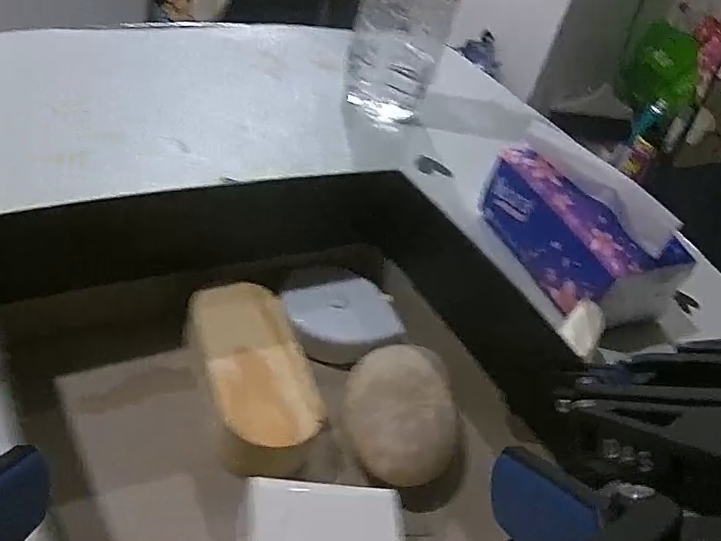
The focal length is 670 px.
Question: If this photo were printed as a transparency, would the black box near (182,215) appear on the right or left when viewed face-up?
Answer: Left.

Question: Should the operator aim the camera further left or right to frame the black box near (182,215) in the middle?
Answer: Left.

